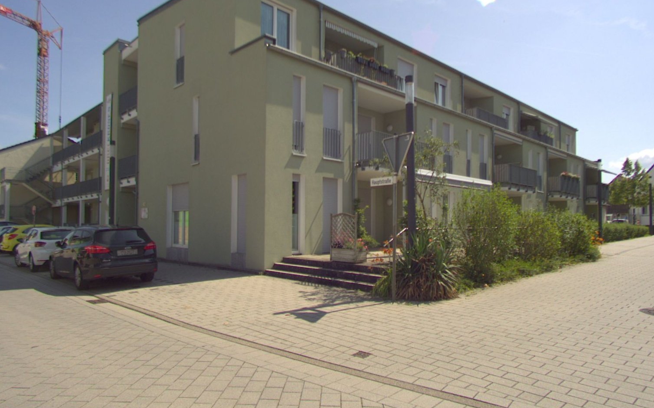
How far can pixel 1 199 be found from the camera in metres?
36.9

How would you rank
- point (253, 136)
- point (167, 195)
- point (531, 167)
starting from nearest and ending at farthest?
point (253, 136) < point (167, 195) < point (531, 167)

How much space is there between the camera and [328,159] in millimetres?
13999

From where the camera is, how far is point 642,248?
21787mm

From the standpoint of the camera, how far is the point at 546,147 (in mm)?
26538

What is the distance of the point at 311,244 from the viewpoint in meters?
13.1

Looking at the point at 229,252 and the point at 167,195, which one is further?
the point at 167,195

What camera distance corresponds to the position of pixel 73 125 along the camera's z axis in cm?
3454

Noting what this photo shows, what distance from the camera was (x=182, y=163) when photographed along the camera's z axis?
15.7 metres

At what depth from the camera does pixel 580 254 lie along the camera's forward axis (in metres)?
15.2

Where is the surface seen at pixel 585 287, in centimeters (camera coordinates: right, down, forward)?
(591, 186, 997)

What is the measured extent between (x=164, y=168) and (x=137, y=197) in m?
2.86

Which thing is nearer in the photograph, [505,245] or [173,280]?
[505,245]

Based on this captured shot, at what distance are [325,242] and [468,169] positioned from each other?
31.4 feet

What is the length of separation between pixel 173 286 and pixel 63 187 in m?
31.2

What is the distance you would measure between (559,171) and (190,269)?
85.5 ft

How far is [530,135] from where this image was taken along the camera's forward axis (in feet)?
91.3

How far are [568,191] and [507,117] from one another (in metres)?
5.81

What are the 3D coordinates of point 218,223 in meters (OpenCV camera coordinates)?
(-3.47, 0.60, 13.74)

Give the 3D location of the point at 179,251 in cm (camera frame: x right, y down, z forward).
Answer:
(-537, 169, 1559)

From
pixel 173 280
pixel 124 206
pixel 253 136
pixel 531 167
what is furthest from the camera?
pixel 531 167

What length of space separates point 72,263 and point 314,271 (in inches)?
230
